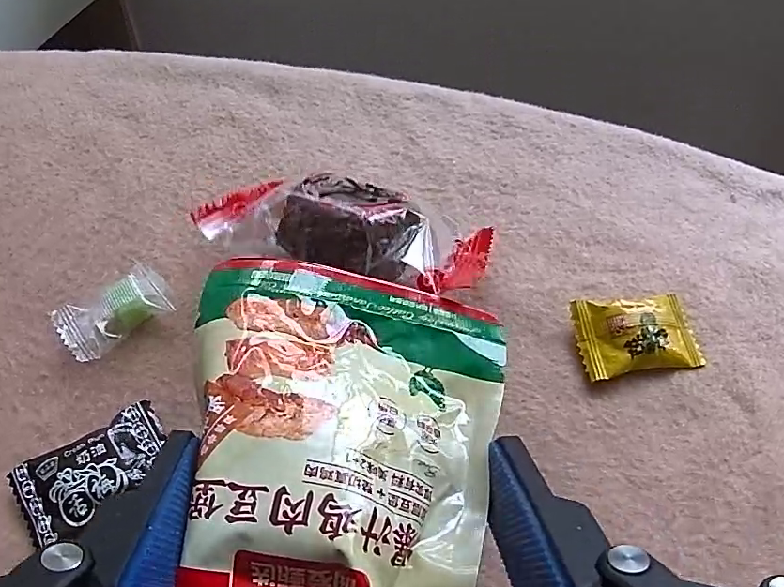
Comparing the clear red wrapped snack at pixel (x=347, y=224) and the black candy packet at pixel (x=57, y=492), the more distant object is the clear red wrapped snack.
